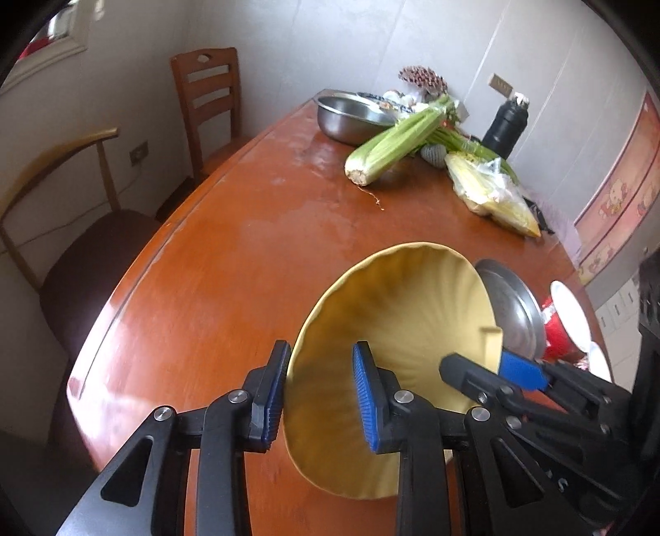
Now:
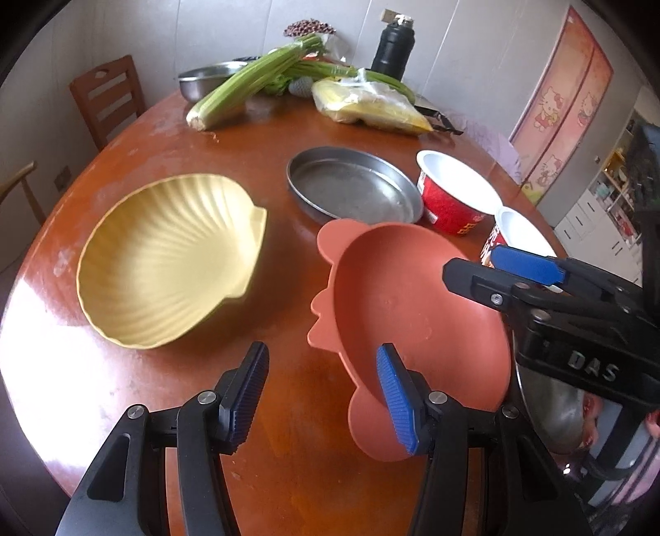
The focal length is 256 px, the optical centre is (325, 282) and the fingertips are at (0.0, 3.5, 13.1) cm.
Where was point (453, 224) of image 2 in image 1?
[556, 352]
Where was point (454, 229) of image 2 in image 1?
[555, 355]
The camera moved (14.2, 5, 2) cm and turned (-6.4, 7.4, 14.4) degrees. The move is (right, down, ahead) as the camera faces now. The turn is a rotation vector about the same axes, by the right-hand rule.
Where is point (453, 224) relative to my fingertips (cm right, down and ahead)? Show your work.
Same point in image 1: (556, 352)
Lens distortion: too large to triangulate
Depth ~ 23.2 cm
Right of the camera ~ 13.0 cm
Down from the camera ~ -5.9 cm
Offset = (right, down, depth) - fingertips = (13.0, -5.9, 23.2) - (0.0, 3.5, 13.1) = (13.0, -9.4, 10.1) cm
Would the fingertips close on that exact spot? no
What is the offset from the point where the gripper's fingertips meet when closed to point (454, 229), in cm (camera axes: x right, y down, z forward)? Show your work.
Same point in image 1: (555, 355)
Lens distortion: too large to triangulate
Depth ~ 23.8 cm
Right of the camera ~ 13.4 cm
Down from the camera ~ -5.5 cm
Offset = (right, down, depth) - fingertips = (13.4, -5.5, 23.8) - (0.0, 3.5, 13.1) = (13.4, -9.0, 10.7) cm
Would the fingertips close on that exact spot? no
